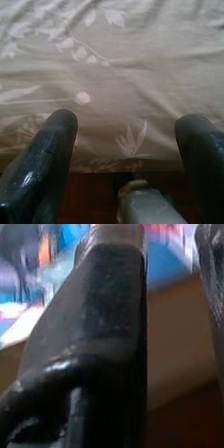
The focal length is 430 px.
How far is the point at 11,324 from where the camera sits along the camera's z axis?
0.882 ft

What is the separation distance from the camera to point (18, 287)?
0.892ft

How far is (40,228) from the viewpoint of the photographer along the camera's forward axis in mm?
276

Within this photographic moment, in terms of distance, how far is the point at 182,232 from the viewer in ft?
0.832

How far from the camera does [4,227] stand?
0.923ft

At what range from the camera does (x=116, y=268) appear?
7.0cm

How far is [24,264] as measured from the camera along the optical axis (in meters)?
0.274

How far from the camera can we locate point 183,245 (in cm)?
25.2
